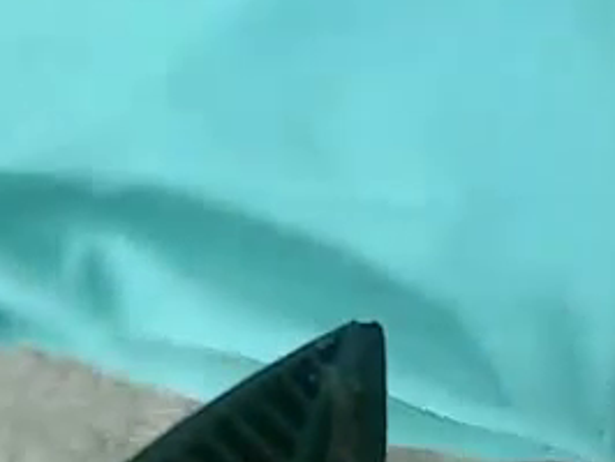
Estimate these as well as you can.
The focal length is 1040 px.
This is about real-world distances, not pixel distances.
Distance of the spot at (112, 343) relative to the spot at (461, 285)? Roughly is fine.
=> Somewhere around 7 cm.
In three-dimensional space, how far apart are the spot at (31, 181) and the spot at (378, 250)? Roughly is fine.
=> Best guess: 7 cm.
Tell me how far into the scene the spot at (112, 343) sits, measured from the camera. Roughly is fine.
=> 23 cm.
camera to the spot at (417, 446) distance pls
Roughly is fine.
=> Its depth is about 23 cm.
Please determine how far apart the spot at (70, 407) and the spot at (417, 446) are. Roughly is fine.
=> Estimated: 8 cm.
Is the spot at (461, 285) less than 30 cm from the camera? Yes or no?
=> Yes
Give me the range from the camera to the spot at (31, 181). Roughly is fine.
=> That's 21 cm.
